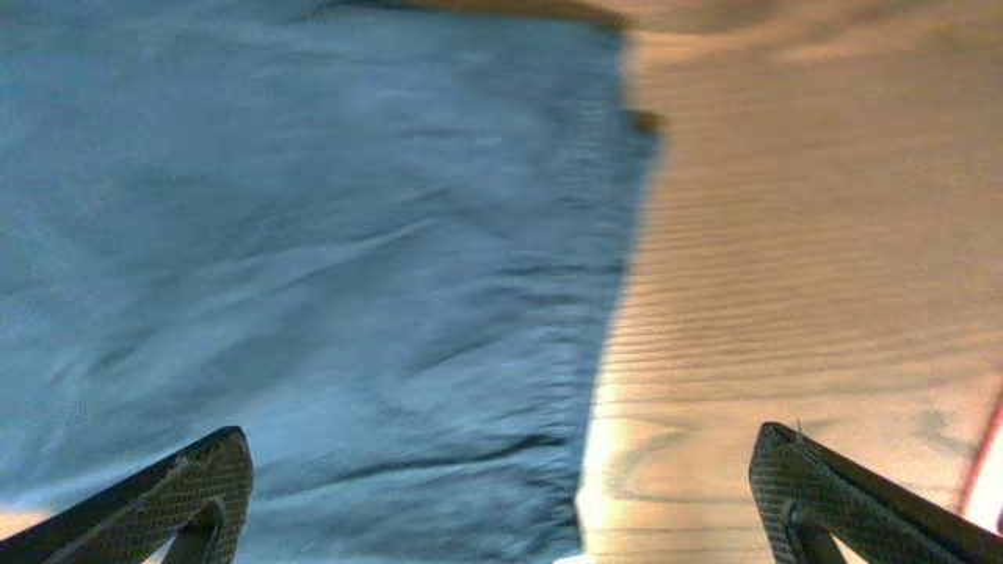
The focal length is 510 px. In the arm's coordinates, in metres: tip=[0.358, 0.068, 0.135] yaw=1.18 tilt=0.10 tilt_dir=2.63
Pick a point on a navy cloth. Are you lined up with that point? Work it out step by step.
Navy cloth: at (314, 235)
Spot straight below the gripper: (494, 253)
Gap right in the picture ≈ -0.082 m
Gap up in the picture ≈ 0.008 m
Picture right, in the arm's axes = (cos(yaw), sin(yaw)) = (cos(1.18), sin(1.18)) = (0.381, 0.925)
Picture up, in the arm's axes = (-sin(yaw), cos(yaw)) = (-0.925, 0.381)
Move = gap right * picture right + gap up * picture up = -0.082 * (0.381, 0.925) + 0.008 * (-0.925, 0.381) = (-0.039, -0.073) m
New position = tip + move = (0.358, 0.068) + (-0.039, -0.073) = (0.319, -0.005) m
Distance to move = sqrt((-0.039)^2 + (-0.073)^2) = 0.083 m
Lined up (within 0.02 m)? 0.083 >= 0.02, so no
